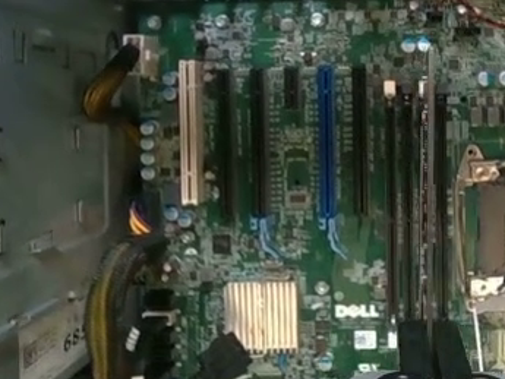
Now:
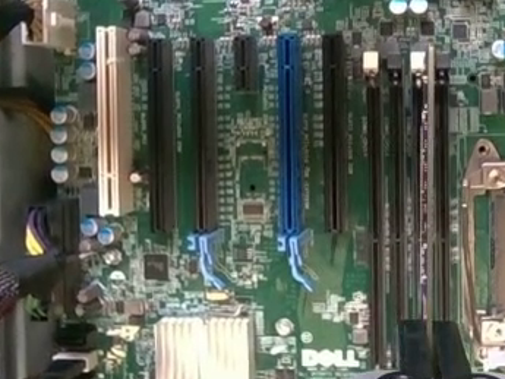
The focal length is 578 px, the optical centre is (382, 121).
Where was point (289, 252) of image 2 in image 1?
[327, 230]
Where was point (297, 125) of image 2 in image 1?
[333, 134]
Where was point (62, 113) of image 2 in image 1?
[149, 126]
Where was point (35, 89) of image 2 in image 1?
[126, 108]
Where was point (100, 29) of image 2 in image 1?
[182, 63]
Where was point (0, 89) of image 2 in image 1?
[110, 109]
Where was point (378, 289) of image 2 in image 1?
[393, 257]
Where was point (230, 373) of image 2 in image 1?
[282, 324]
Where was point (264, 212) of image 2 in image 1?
[306, 201]
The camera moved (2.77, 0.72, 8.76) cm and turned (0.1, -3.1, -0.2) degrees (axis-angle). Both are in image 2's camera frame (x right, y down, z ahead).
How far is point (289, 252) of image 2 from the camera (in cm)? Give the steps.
In image 1: (327, 230)
Lens distortion: small
Without the rotation = (327, 230) rotated by (-0.1, 3.1, 0.2) degrees = (358, 231)
Parallax in x = 358 - 289 = 69 px
Pixels from centre = 358 - 382 = -24 px
Depth = (focal length * move right - pixels from centre * move ahead) / parallax = (578 * 2.77 - (-24) * 8.76) / 69 = (1601.06 - (-210.24)) / 69 = 1811.3 / 69 = 26.3 cm
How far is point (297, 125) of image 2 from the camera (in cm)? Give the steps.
In image 1: (333, 134)
Lens distortion: small
Without the rotation = (333, 134) rotated by (-0.1, 3.1, 0.2) degrees = (364, 135)
Parallax in x = 364 - 297 = 67 px
Pixels from centre = 364 - 382 = -18 px
Depth = (focal length * move right - pixels from centre * move ahead) / parallax = (578 * 2.77 - (-18) * 8.76) / 67 = (1601.06 - (-157.68)) / 67 = 1758.74 / 67 = 26.2 cm
